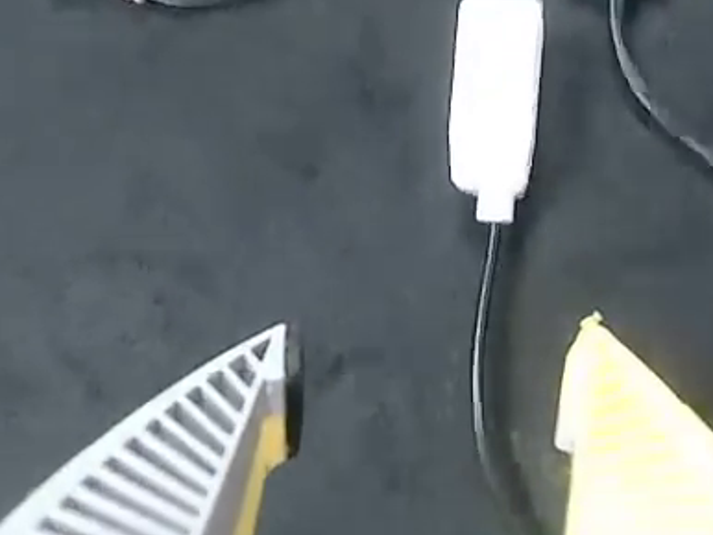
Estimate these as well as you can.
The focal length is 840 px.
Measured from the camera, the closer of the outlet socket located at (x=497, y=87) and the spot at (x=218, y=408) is the spot at (x=218, y=408).
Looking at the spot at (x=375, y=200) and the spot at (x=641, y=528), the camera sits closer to the spot at (x=641, y=528).
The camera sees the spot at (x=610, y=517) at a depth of 93 mm.
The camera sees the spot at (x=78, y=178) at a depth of 255 mm.
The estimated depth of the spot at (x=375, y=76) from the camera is 239 mm.
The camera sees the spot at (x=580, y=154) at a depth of 226 mm.
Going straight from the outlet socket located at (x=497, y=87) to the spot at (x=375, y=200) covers 50 mm.
